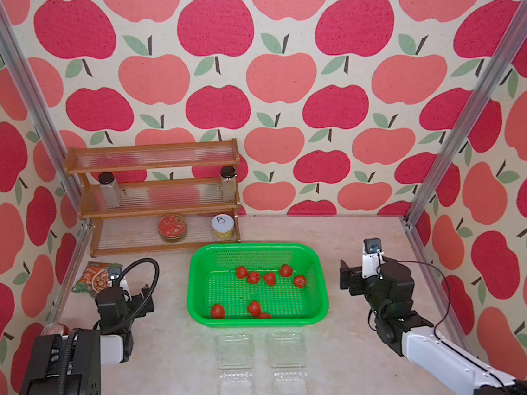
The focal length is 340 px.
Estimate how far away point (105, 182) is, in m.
0.98
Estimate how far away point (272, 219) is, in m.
1.24
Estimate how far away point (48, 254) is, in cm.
102.0
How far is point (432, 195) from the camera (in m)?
1.15
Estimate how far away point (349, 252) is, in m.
1.13
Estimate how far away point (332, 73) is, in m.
0.90
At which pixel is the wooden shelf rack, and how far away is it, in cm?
(136, 198), 116.8 cm
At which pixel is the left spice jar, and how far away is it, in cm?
(107, 181), 98.3 cm
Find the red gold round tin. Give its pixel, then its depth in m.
(172, 227), 1.138 m
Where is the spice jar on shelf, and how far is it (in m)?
(228, 178), 1.002 m
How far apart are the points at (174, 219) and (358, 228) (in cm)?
64.7
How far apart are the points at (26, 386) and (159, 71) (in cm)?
78.7
